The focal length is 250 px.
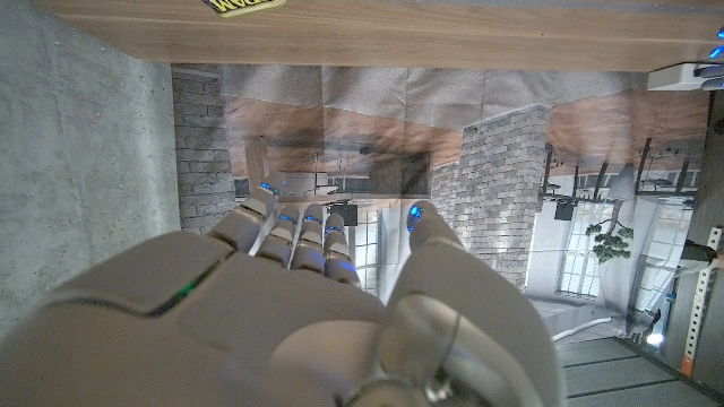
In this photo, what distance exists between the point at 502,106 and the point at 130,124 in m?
0.895

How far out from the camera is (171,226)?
1.994 ft

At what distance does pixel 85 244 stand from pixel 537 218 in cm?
107.8

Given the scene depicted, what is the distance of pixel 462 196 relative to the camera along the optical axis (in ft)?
2.373

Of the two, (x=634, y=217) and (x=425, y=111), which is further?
(x=634, y=217)

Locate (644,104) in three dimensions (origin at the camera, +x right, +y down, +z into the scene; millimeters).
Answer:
(887, -300, 774)

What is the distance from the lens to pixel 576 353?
1823 millimetres

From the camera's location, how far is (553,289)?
849 mm

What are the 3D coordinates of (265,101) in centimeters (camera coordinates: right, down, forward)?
(-21.6, -23.6, 58.9)

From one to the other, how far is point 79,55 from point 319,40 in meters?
0.396

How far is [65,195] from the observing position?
38.0 centimetres

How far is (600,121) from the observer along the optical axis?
757 mm

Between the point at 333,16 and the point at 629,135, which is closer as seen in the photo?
the point at 333,16

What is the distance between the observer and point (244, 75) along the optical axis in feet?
1.871

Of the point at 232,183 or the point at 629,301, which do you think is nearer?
the point at 232,183

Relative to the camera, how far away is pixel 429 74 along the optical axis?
0.644m

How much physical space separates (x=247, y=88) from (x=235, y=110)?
52mm

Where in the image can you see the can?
(246, 6)
